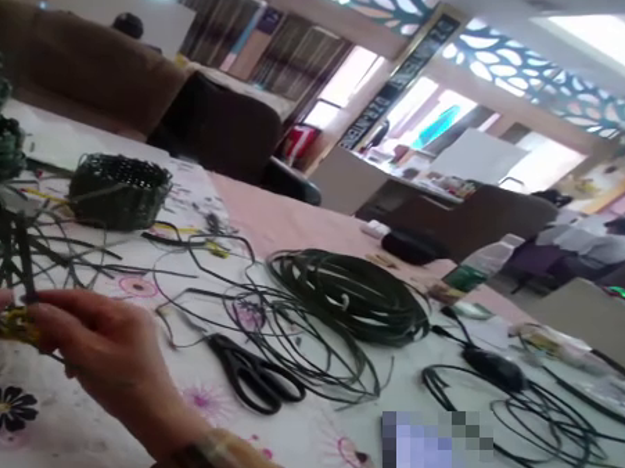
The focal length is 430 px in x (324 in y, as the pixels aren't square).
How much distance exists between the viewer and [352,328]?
678mm

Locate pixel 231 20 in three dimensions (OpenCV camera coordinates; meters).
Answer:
(-0.914, -2.912, 4.899)

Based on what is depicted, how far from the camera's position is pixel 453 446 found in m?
0.514

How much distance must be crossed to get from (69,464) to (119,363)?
0.116m

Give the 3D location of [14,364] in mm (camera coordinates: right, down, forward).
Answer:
(-239, 141, 287)

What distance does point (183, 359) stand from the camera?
1.340 ft

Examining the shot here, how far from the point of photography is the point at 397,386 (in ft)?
1.932

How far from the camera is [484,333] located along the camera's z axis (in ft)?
3.277

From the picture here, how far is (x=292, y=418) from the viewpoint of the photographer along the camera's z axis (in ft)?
1.352

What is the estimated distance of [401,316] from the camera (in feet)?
2.616

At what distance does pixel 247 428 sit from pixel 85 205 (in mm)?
452

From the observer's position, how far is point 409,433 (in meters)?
0.502

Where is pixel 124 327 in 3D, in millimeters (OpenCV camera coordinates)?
(-115, 76, 243)

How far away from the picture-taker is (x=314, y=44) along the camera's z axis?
574.3 centimetres
